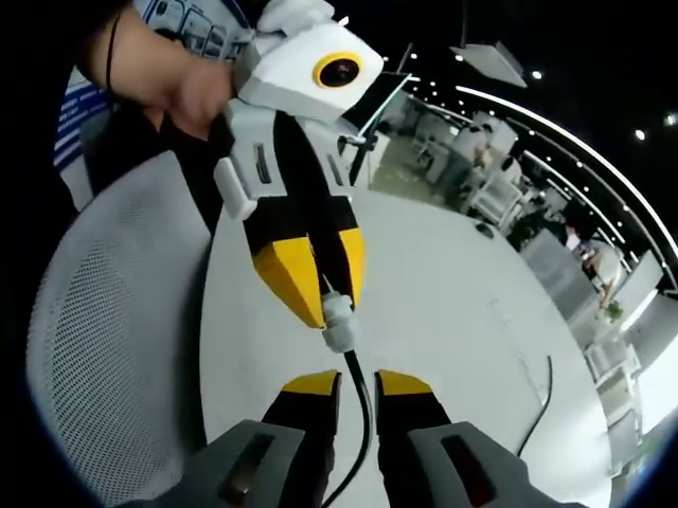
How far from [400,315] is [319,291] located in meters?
0.27

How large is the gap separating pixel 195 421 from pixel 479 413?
0.39 m

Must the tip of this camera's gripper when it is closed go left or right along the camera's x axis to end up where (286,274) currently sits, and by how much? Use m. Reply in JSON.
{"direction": "left", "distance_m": 0.031}

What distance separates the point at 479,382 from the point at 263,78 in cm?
44.9

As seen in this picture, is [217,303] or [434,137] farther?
[434,137]

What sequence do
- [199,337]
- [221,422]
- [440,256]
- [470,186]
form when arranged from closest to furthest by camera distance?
[221,422] < [199,337] < [440,256] < [470,186]

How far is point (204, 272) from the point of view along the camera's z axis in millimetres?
295

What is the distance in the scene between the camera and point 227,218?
36.7 centimetres

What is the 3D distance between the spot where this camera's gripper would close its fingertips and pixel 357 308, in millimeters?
205

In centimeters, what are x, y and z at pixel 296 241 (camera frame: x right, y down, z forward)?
(-2.4, -0.9, 9.9)

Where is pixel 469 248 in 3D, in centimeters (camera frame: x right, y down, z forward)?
(39.4, -4.8, 65.7)

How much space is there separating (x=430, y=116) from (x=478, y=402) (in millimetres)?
5816

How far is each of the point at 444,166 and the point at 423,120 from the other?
2.22 metres

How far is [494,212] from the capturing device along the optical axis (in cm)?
231.5

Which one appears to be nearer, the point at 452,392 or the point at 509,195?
the point at 452,392

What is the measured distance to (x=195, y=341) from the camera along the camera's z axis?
0.22 metres

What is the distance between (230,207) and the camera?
0.09 m

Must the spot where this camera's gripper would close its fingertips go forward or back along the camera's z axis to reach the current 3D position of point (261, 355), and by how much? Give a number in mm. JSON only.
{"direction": "forward", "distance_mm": 103}

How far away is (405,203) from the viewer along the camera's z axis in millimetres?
702

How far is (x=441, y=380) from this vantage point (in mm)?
279

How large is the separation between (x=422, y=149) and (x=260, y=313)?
4955 mm

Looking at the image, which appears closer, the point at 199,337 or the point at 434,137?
the point at 199,337

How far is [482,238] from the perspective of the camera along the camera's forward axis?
0.79 metres

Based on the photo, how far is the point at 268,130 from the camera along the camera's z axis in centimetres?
9.9

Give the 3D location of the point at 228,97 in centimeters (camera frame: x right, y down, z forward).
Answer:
(-6.9, -9.4, 8.8)

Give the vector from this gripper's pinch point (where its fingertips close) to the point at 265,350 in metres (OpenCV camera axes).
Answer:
(-0.101, 0.041, 0.109)

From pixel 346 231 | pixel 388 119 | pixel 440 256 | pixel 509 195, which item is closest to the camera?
pixel 346 231
